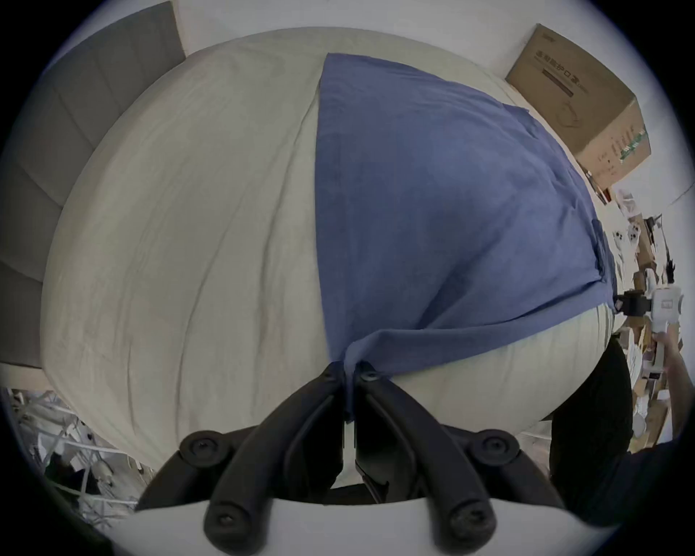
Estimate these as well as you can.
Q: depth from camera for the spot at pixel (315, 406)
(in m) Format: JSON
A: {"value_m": 0.069}
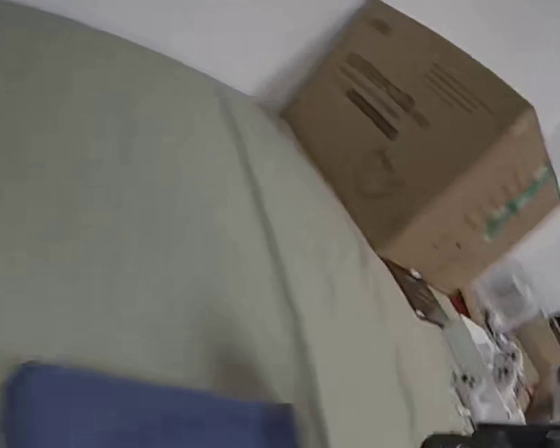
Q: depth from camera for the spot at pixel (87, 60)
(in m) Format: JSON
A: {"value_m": 0.651}
